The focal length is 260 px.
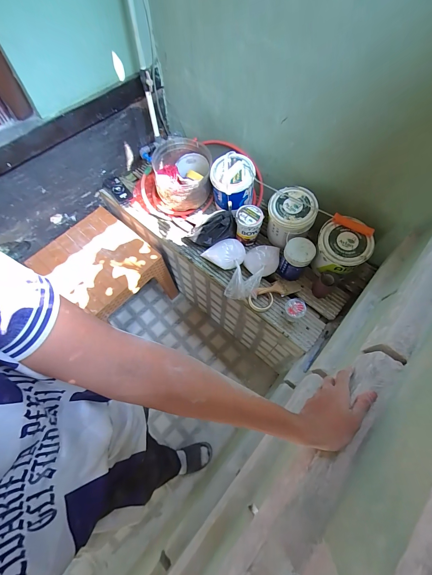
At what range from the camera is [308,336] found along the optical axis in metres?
1.01

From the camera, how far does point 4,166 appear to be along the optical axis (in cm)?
85.2

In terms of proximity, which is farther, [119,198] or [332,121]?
[119,198]

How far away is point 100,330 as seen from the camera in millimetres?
286

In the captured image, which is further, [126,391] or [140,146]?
[140,146]

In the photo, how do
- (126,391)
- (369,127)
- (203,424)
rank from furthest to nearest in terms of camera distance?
(203,424), (369,127), (126,391)

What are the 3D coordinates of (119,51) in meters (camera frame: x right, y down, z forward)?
(-0.343, -0.839, 0.935)

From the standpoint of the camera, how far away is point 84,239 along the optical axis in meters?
1.24

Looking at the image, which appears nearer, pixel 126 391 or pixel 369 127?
pixel 126 391

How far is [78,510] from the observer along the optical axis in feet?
1.14

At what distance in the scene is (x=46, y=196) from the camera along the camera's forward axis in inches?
42.59

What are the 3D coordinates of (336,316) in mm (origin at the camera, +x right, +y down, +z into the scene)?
(481, 116, 1047)

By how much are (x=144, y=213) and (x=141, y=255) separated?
0.635ft

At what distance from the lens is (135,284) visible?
46.89 inches

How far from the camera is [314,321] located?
1046 millimetres

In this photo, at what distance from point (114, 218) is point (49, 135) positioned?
44.3cm

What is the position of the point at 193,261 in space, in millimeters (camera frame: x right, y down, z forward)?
(-100, -114, 1152)

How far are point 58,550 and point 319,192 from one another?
1.24 metres

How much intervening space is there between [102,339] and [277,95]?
94.2cm

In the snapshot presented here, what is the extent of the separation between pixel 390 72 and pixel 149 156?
0.95 meters

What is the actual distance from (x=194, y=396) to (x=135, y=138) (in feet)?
4.13

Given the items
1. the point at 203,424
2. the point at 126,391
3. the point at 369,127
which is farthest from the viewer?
the point at 203,424

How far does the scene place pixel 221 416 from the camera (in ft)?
1.11
